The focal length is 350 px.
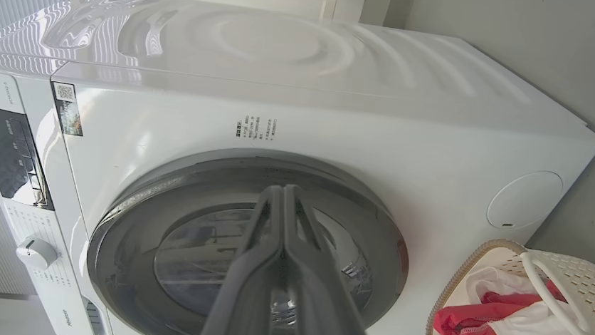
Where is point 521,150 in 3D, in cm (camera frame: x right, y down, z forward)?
(28.7, -2.3, 46.9)

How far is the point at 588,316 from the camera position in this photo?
37.5cm

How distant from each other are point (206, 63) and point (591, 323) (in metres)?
0.528

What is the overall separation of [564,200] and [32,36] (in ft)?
2.662

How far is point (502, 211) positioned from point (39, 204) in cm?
67.1

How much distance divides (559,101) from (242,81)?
1.647ft

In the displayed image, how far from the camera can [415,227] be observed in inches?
21.13

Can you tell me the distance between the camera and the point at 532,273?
418 mm

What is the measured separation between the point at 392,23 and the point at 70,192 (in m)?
1.044

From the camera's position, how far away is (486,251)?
1.706 ft

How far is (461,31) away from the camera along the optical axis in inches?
33.56

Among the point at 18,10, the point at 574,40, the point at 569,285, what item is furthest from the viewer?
the point at 18,10

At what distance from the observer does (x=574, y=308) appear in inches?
14.95

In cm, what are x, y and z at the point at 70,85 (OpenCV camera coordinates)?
(-25.5, -9.3, 37.4)

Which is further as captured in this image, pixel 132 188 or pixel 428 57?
pixel 428 57

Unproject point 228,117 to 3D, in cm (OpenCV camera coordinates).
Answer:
(-8.1, -5.9, 40.7)

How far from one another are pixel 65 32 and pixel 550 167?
0.709m

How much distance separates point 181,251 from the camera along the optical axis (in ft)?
1.817

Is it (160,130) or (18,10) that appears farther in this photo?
(18,10)

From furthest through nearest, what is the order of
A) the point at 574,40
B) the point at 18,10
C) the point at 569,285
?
the point at 18,10
the point at 574,40
the point at 569,285

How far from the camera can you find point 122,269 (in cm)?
50.0

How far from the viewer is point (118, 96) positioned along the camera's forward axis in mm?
382

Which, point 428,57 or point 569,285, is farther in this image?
point 428,57
